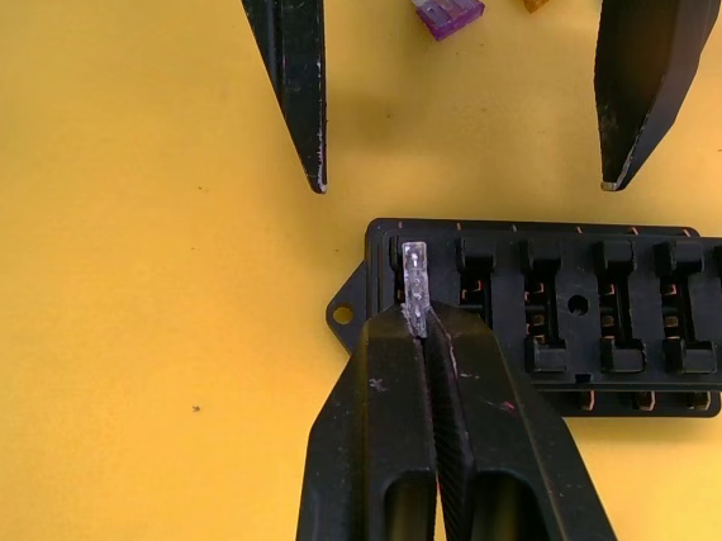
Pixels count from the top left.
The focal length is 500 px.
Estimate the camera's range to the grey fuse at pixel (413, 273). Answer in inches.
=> Approximately 4.2 in.
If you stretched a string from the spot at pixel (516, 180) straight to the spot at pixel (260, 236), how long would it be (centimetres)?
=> I'd say 7.6 cm.
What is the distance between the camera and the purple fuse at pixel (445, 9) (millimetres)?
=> Maybe 155 mm.
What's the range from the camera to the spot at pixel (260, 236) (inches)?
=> Maybe 5.4 in.
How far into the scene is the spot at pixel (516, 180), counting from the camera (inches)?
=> 5.8 in from the camera.
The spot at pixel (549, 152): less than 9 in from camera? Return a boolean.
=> True
